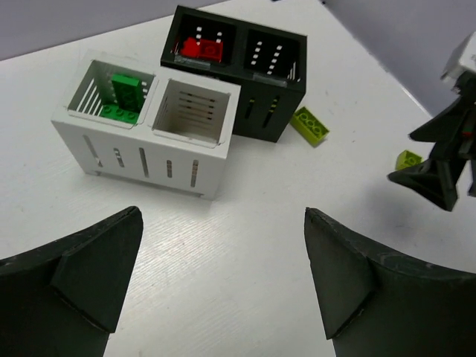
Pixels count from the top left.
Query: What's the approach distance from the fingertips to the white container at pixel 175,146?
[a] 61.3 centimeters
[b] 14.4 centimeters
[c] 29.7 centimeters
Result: b
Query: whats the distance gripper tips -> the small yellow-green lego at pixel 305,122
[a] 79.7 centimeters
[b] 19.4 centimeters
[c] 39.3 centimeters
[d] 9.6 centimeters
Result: c
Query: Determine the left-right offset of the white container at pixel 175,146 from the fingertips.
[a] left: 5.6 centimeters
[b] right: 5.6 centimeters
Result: a
